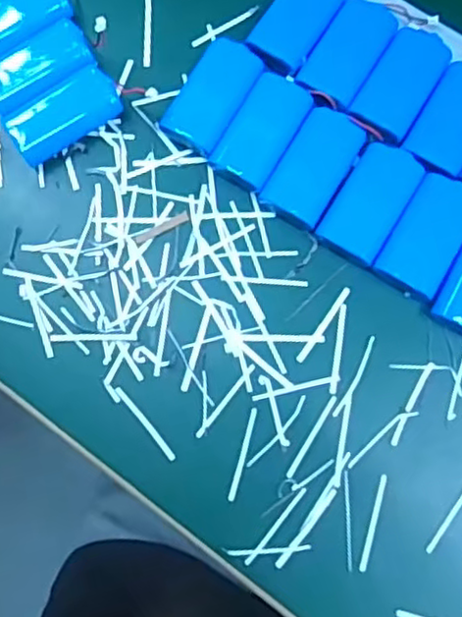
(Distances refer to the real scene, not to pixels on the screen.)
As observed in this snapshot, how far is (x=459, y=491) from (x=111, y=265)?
23.0 cm

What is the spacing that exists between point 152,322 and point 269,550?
0.138 m

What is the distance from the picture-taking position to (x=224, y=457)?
1.267 feet

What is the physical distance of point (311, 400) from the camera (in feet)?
1.280

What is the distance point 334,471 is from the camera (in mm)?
384

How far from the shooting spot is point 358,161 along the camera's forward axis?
39.9 cm

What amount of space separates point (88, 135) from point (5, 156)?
0.053 metres

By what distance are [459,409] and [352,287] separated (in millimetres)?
88

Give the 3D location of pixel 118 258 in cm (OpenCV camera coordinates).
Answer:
(-6.7, -3.0, 40.0)

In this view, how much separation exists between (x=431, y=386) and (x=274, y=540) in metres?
0.120

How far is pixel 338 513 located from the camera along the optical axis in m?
0.380

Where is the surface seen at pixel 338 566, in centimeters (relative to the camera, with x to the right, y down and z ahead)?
(5.7, 13.5, 37.7)

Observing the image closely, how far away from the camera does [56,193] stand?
407 mm

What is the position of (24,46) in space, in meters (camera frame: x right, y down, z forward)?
(-0.129, -0.163, 0.405)

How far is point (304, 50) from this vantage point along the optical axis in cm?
40.2

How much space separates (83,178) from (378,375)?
20.9 cm

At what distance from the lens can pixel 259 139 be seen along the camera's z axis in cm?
40.0

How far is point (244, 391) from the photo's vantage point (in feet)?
1.281
